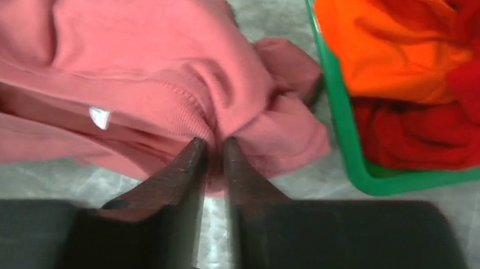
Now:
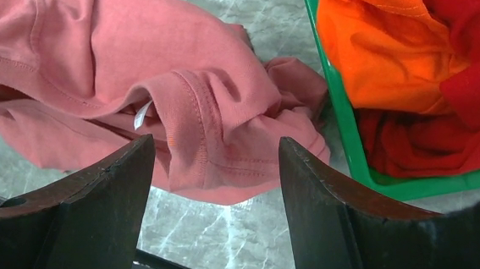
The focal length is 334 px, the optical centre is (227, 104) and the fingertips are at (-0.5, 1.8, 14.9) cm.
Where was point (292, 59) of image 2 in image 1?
[283, 41]
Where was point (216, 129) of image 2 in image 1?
[208, 127]
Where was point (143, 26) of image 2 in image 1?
[117, 0]
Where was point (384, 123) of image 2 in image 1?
[378, 110]
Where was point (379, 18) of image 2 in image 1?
out of view
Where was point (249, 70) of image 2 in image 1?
[241, 58]
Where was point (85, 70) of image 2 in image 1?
[41, 45]
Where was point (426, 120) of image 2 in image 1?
[421, 109]
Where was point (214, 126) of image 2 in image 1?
[206, 125]
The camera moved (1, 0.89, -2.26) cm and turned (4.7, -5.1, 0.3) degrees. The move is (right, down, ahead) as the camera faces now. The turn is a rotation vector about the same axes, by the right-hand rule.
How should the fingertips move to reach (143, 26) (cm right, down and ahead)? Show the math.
In image 1: (117, 0)
Lens distortion: small
Corrected for the turn = (117, 0) rotated by (-4.7, 5.1, -0.3) degrees = (151, 32)
Shift in x = 151 - 143 = 8 px, too small to triangulate
Depth ≈ 24.5 cm
Right of the camera = (x - centre x) · depth / focal length = (143 - 227) · 24.5 / 334 = -6.2 cm
Down from the camera = (y - centre y) · depth / focal length = (26 - 104) · 24.5 / 334 = -5.7 cm
From the fingertips = (right, down, depth) - fingertips = (-6.2, -5.7, 24.5) - (-0.5, 1.8, 14.9) = (-5.7, -7.5, 9.6) cm
Between the fingers? no
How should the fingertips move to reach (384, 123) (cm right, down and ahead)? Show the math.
In image 1: (378, 110)
Lens distortion: small
Corrected for the turn = (378, 110) rotated by (-4.7, 5.1, -0.3) degrees = (416, 138)
Shift in x = 416 - 384 = 32 px
Pixels from centre = 416 - 227 = 189 px
Depth = (focal length · move right - pixels from centre · move ahead) / shift = (334 · 1 - 189 · (-2.26)) / 32 = (334 - (-427.14)) / 32 = 761.14 / 32 = 23.8 cm
Right of the camera = (x - centre x) · depth / focal length = (384 - 227) · 23.8 / 334 = 11.2 cm
Down from the camera = (y - centre y) · depth / focal length = (123 - 104) · 23.8 / 334 = 1.4 cm
From the fingertips = (right, down, depth) - fingertips = (11.2, 1.4, 23.8) - (-0.5, 1.8, 14.9) = (11.7, -0.4, 8.9) cm
Between the fingers? no
